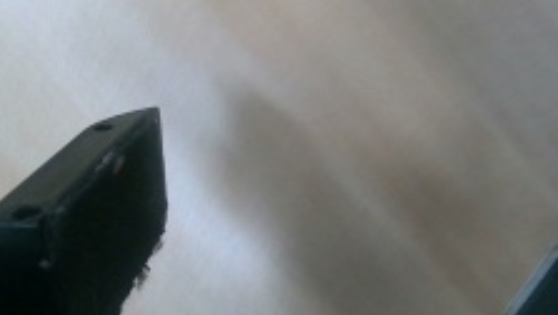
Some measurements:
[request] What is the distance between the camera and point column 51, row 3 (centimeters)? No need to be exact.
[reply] roughly 13 centimeters
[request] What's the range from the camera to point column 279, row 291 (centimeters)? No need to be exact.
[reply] roughly 14 centimeters
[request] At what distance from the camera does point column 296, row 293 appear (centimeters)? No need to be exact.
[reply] roughly 14 centimeters
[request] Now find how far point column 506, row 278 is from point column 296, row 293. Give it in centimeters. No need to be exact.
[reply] roughly 5 centimeters
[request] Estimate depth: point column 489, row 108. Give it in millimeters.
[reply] roughly 124 millimeters
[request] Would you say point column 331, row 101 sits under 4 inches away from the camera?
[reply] no
